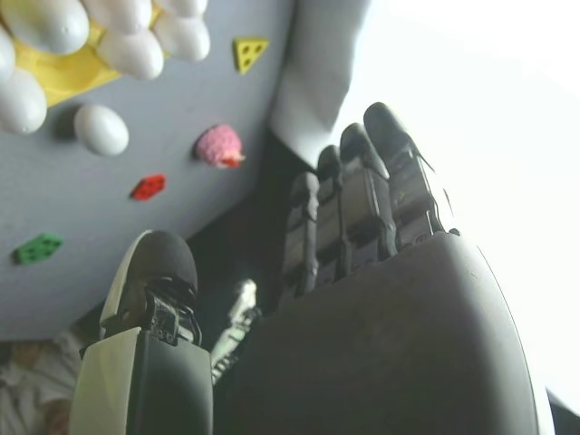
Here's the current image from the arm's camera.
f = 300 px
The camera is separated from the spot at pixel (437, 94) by 36.3 centimetres.
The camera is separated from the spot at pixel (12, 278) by 39.7 centimetres.
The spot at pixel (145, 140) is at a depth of 38.1 centimetres.
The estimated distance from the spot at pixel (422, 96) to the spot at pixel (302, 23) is 18.7 centimetres.
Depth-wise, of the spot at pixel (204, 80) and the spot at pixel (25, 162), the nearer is the spot at pixel (25, 162).
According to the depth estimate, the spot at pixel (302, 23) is 39.4 centimetres from the camera.
